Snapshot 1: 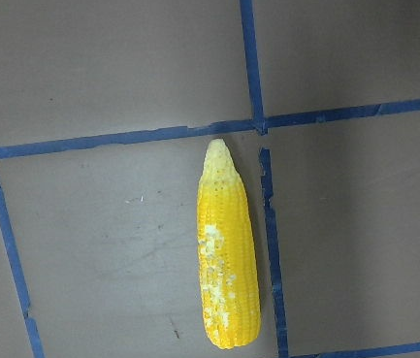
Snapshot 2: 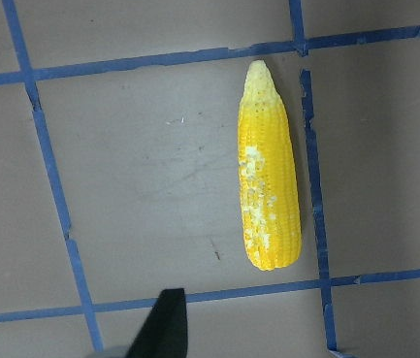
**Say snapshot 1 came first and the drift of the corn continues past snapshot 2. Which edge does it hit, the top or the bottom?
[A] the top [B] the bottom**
A

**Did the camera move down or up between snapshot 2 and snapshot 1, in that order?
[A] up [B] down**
A

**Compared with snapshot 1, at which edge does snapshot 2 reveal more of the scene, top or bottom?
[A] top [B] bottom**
B

